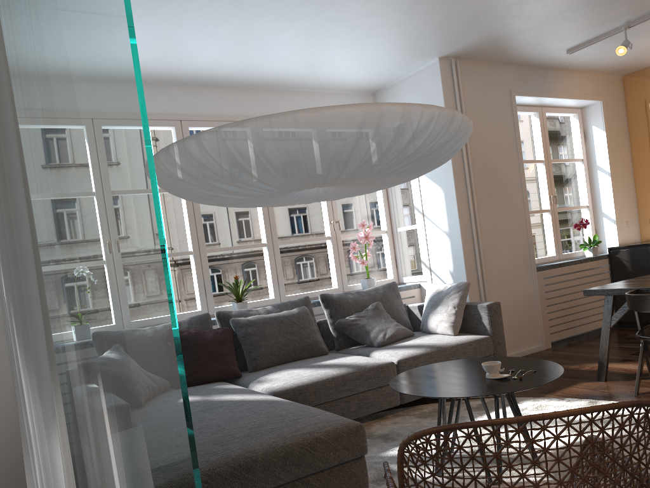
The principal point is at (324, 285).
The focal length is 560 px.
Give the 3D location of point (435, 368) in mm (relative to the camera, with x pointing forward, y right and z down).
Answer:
(3081, 604, 453)

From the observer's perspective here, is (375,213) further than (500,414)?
Yes

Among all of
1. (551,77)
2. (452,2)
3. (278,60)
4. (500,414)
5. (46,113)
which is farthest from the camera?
(551,77)

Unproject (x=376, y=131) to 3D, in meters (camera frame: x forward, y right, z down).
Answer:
(1.97, 0.18, -0.54)

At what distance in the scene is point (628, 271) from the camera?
5.95m

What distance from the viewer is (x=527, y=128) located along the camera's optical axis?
48.8 meters

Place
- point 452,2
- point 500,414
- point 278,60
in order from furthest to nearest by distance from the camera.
point 278,60, point 452,2, point 500,414

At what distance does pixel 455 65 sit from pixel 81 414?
451 cm

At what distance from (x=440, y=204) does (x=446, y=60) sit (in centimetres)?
127

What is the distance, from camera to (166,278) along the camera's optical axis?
2.48 feet

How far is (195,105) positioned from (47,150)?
3.41 metres

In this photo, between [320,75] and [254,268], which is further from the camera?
[254,268]

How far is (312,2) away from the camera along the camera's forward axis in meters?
3.58

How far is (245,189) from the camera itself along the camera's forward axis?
90.1 inches

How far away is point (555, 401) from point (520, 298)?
1795 millimetres

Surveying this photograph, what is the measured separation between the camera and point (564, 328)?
5.69 m

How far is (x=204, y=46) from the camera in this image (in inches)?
159

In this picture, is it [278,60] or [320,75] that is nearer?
[278,60]

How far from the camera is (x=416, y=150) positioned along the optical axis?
7.12 ft

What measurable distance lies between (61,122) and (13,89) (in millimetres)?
1086

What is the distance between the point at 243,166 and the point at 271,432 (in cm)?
114

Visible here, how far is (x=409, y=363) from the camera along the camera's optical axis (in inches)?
153

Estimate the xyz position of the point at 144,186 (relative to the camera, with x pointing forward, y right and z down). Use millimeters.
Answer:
(780, -251, -138)
